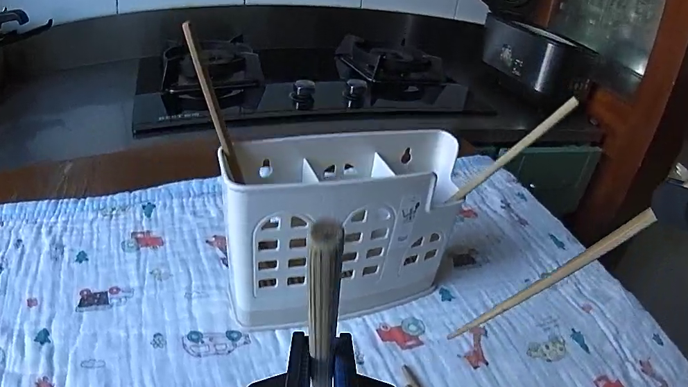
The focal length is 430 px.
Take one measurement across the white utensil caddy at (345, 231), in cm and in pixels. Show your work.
Real size ≈ 15.3 cm
Edges: (336, 134), (353, 314)
Apparent size = sqrt((353 - 336)^2 + (314 - 134)^2) = 181 px
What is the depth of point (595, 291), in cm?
42.7
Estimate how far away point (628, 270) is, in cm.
122.2
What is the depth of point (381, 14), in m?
1.086
